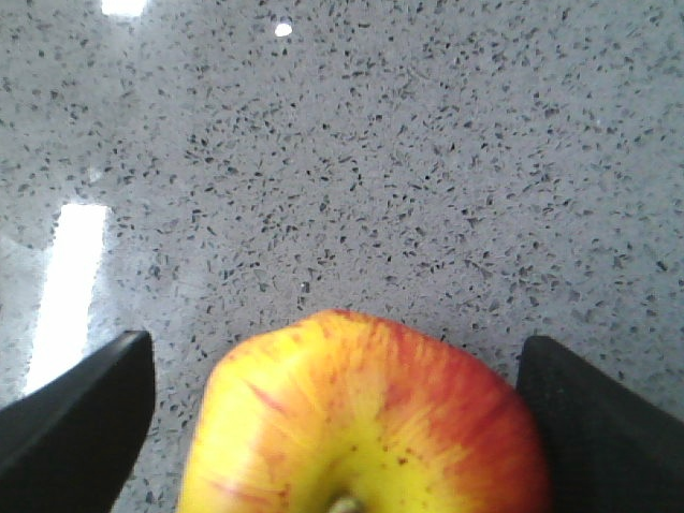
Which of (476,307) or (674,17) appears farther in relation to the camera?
(674,17)

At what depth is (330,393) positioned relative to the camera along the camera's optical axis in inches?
3.32

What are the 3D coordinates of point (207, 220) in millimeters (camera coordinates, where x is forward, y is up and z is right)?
(160, 11, -40)

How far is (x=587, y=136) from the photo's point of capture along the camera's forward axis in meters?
0.168

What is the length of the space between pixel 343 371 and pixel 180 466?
0.261ft

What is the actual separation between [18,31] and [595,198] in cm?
19.5

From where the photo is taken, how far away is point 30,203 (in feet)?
0.526

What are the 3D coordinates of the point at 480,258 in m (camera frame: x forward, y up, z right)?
(0.158, 0.000, 0.041)

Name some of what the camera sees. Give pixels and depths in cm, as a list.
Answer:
- apple (362, 416): 8.4 cm

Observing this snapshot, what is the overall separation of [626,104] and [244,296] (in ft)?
0.446

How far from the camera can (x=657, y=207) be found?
16.2cm

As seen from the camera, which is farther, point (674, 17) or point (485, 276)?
point (674, 17)

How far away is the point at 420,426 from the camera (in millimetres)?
84

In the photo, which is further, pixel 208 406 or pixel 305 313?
pixel 305 313

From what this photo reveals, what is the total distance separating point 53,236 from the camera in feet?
0.518

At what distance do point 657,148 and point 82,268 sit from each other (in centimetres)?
17.9

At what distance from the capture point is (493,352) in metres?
0.151

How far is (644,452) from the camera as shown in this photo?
0.072 meters
